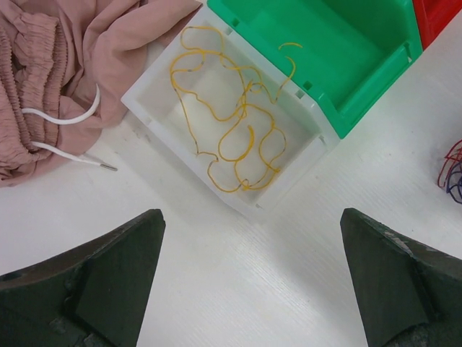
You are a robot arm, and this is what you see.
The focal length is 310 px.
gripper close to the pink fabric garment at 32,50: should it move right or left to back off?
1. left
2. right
2
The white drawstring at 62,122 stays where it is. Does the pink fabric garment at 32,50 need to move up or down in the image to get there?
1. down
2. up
1
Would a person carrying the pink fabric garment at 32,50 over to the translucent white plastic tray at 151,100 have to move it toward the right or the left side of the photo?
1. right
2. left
1
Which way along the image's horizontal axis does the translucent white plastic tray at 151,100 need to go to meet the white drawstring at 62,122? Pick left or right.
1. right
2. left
2
